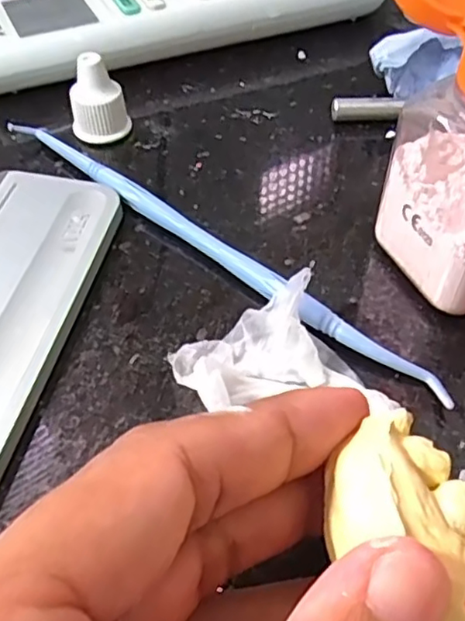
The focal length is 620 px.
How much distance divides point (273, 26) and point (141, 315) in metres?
0.154

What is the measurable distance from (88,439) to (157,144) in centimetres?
11.6

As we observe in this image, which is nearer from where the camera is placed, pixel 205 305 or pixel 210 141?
pixel 205 305

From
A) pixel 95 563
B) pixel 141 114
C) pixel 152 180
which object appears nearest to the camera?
pixel 95 563

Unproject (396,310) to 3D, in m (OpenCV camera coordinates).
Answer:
(0.046, 0.000, 0.169)

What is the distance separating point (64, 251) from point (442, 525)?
12.5 centimetres

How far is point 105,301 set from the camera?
0.172 meters

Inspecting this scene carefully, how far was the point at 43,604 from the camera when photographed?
0.067 meters

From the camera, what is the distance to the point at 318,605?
0.081 metres

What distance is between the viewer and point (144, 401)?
0.152 meters

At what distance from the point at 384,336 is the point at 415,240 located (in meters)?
0.027

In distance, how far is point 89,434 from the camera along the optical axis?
0.146 m

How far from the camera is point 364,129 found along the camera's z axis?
22.6 centimetres

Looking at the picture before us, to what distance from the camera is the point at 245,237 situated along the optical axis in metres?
0.189

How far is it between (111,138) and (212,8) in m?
0.074

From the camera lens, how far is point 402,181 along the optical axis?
161mm

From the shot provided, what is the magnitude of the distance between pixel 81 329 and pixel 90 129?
0.084 metres

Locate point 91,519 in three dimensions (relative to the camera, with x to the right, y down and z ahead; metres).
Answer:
(-0.017, 0.026, 0.077)

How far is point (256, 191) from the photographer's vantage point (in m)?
0.202

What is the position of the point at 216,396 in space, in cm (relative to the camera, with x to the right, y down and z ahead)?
(-0.3, 1.9, 13.3)

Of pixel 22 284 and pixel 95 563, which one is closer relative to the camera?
pixel 95 563

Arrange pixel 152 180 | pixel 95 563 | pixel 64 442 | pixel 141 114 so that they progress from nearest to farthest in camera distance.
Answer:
1. pixel 95 563
2. pixel 64 442
3. pixel 152 180
4. pixel 141 114
